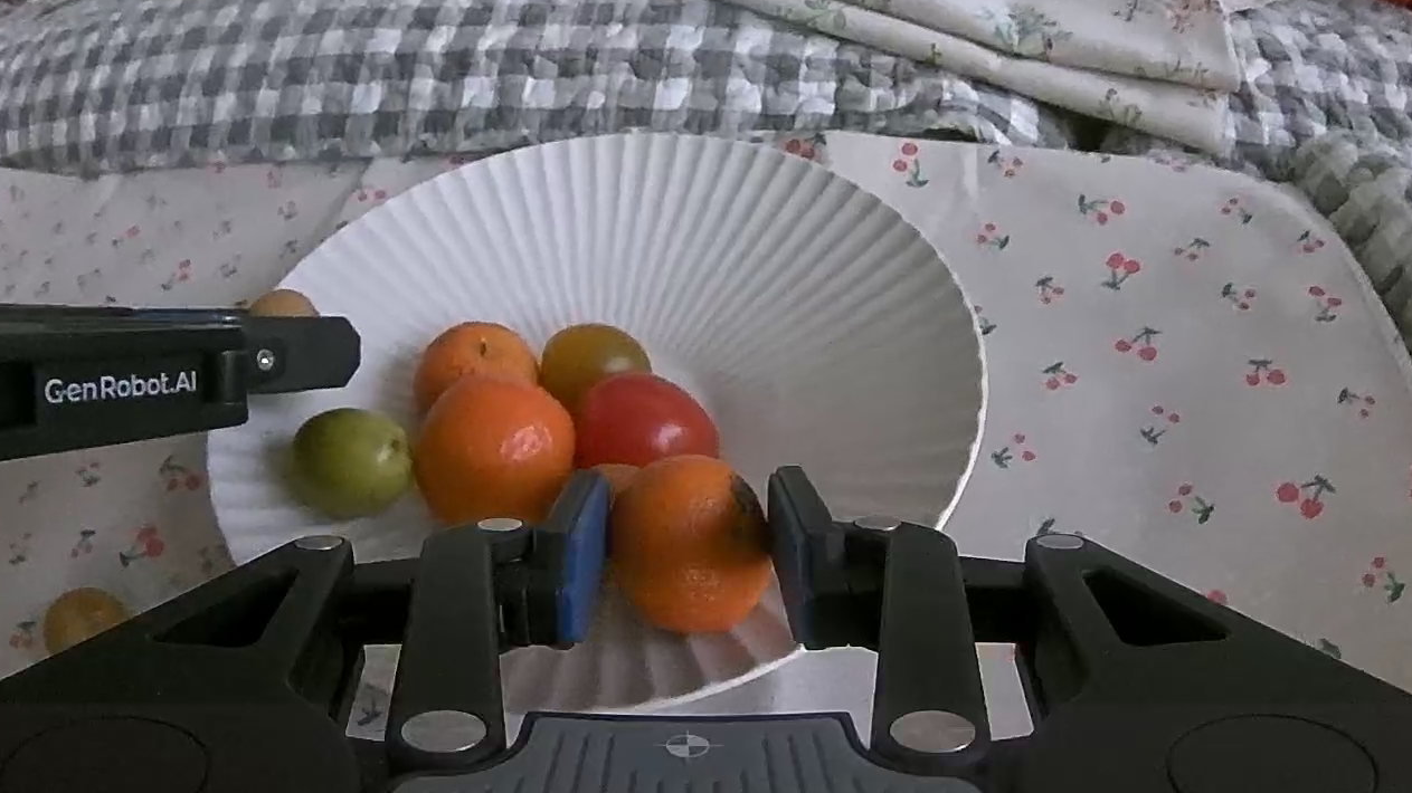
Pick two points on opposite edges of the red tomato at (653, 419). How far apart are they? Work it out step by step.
Physical size ≈ 3.4 cm
Edge pixels: (576, 421), (710, 418)
Size in pixels = √((710 - 576)² + (421 - 418)²) = 134 px
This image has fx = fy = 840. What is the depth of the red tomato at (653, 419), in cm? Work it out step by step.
Depth = focal length × physical size / size in pixels = 840 × 3.4 / 134 = 21.3 cm
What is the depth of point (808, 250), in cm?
26.4
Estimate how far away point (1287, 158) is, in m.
0.304
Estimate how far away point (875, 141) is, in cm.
31.9
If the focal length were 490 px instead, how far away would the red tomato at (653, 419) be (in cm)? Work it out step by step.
Depth = focal length × physical size / size in pixels = 490 × 3.4 / 134 = 12.4 cm
